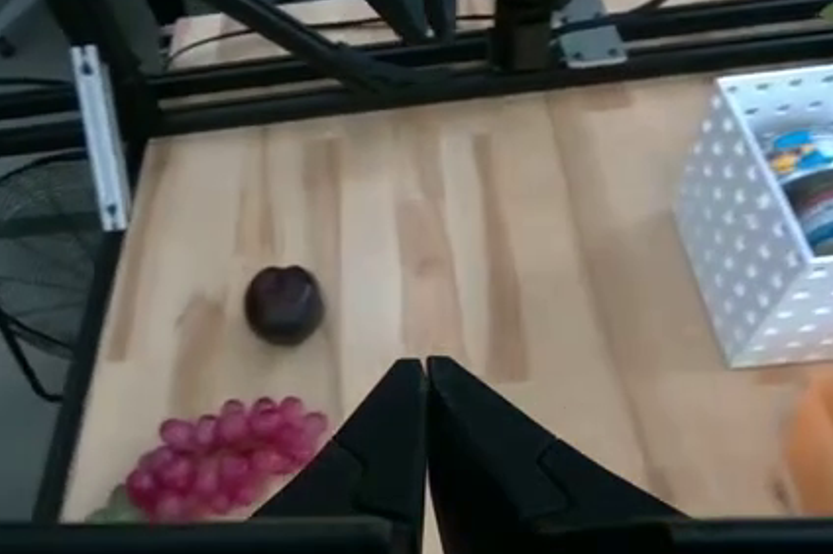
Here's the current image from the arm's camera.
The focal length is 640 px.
I'd like to know the width of the dark round fruit seen at column 283, row 301. Answer: 0.054 m
